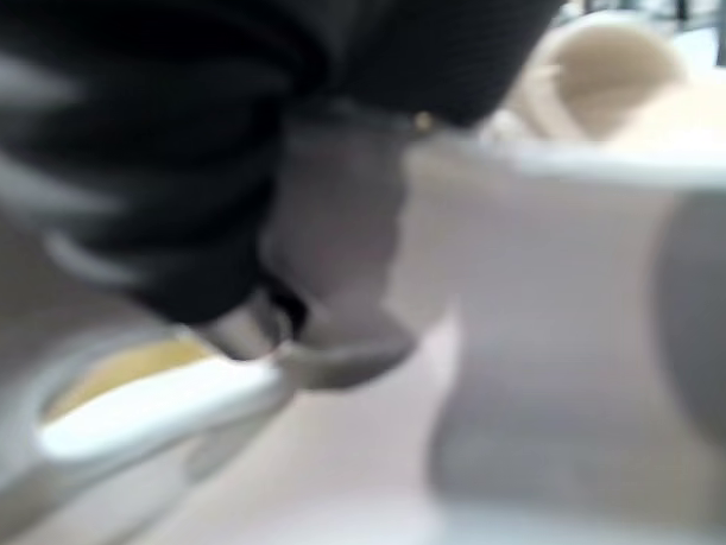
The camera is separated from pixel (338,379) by 106 mm.
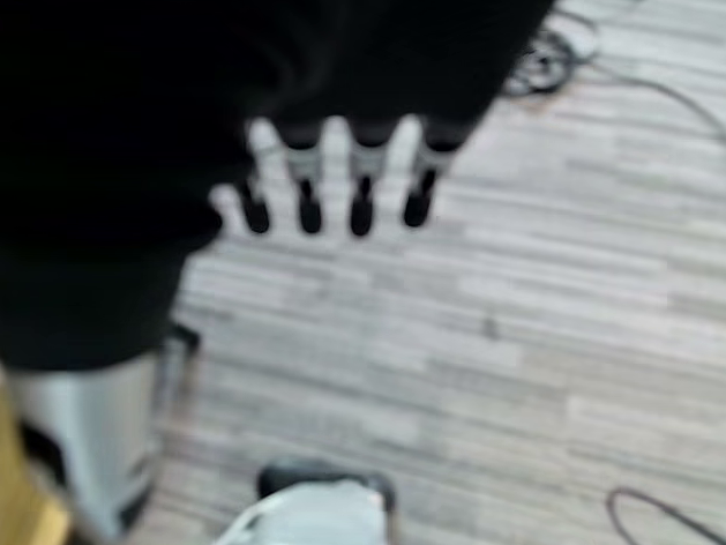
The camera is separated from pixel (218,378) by 597 mm.
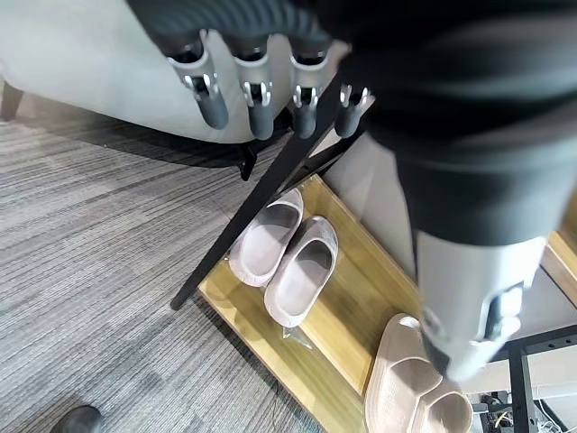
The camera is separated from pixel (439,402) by 488 mm.
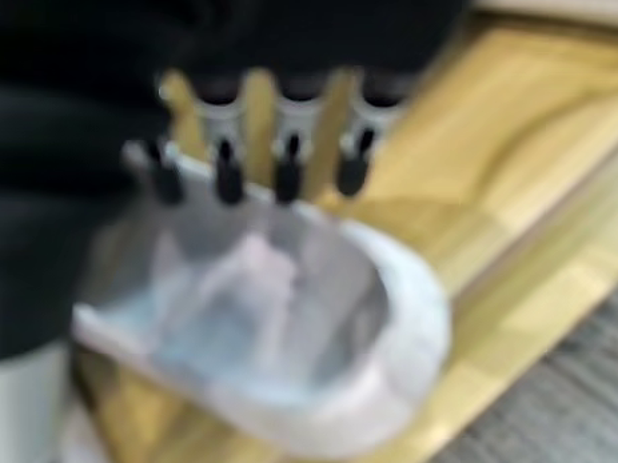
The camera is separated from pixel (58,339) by 72 mm.
